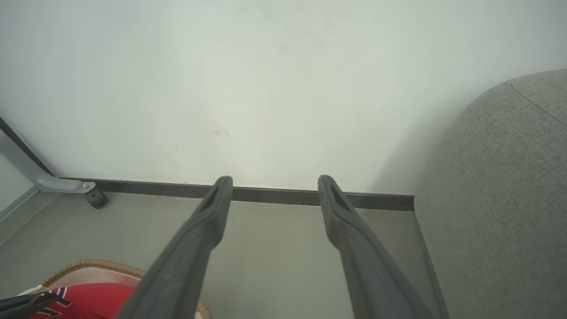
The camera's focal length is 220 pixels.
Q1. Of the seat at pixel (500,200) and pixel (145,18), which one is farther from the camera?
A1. pixel (145,18)

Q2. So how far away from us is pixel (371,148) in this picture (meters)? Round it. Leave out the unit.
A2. 0.40

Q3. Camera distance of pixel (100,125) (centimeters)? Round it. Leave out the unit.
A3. 49

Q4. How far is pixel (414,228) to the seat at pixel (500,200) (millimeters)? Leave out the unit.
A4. 287

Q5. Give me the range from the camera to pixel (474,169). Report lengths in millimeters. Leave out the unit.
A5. 224

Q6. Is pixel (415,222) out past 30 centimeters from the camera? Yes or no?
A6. Yes

